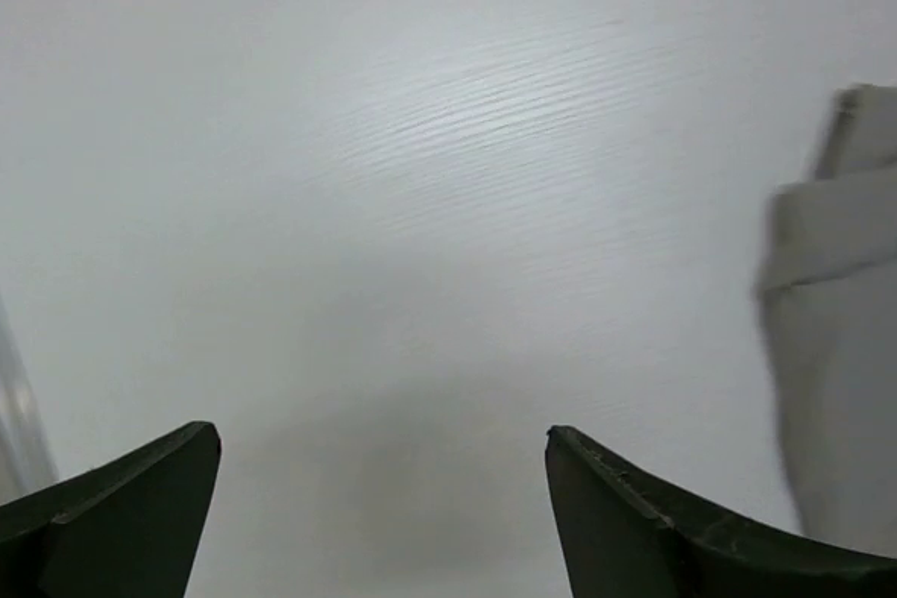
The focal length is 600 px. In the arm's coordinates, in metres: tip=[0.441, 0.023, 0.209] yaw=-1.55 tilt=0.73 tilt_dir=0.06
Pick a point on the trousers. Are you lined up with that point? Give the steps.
Trousers: at (837, 304)
Going straight down, the gripper lands at: (407, 346)
Error right in the image ≈ 0.238 m
Error up in the image ≈ 0.025 m
Image right, in the arm's axes = (cos(yaw), sin(yaw)) = (cos(-1.55), sin(-1.55)) = (0.021, -1.000)
Image up, in the arm's axes = (-sin(yaw), cos(yaw)) = (1.000, 0.021)
Move = error right × image right + error up × image up = 0.238 × (0.021, -1.000) + 0.025 × (1.000, 0.021) = (0.030, -0.237) m
New position = tip + move = (0.441, 0.023) + (0.030, -0.237) = (0.471, -0.214) m
Length of the move = √(0.030² + (-0.237)²) = 0.239 m
Lined up (within 0.02 m)? 0.239 ≥ 0.02, so no
